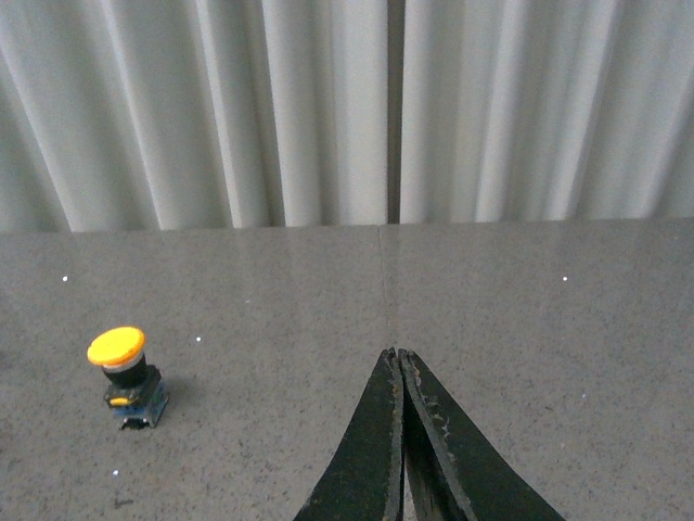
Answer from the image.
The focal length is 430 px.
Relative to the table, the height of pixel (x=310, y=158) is 96 mm.
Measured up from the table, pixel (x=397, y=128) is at 135 mm.
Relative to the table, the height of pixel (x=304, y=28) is 265 mm.
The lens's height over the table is 276 mm.
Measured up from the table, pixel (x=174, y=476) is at 0 mm.
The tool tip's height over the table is 206 mm.
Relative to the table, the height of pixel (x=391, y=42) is 247 mm.
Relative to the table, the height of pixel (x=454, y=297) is 0 mm.
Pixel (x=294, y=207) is 22 mm above the table.
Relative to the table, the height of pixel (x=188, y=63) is 226 mm.
